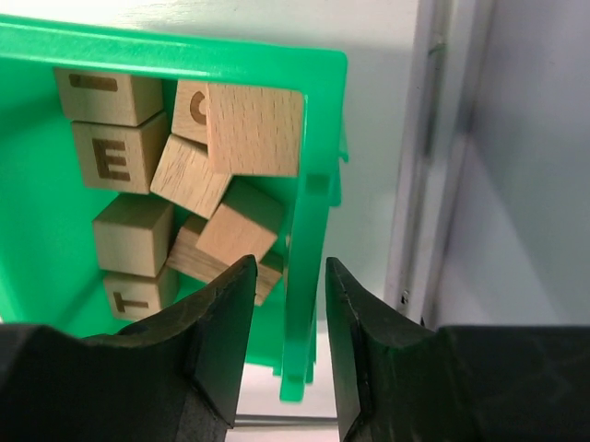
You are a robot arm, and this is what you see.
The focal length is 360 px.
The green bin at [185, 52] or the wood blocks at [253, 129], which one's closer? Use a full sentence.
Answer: Of the wood blocks at [253, 129] and the green bin at [185, 52], the one in front from the camera's view is the green bin.
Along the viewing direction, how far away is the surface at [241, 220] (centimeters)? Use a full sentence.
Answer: The distance from the camera to the surface at [241, 220] is 16.5 cm.
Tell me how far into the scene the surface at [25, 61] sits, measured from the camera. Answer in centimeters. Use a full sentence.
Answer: Looking through the camera, the surface at [25, 61] is about 9.0 cm away.
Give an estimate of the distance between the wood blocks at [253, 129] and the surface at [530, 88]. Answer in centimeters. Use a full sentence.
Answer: distance from the wood blocks at [253, 129] to the surface at [530, 88] is roughly 11.7 cm
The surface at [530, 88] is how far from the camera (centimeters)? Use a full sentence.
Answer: Relative to the camera, the surface at [530, 88] sits at a depth of 14.7 cm.
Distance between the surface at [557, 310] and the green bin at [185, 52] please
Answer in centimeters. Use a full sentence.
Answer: The real-world distance between the surface at [557, 310] and the green bin at [185, 52] is approximately 15.6 cm.
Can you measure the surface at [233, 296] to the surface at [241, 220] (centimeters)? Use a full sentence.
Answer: Taking depth into account, the surface at [233, 296] and the surface at [241, 220] are 6.4 cm apart.
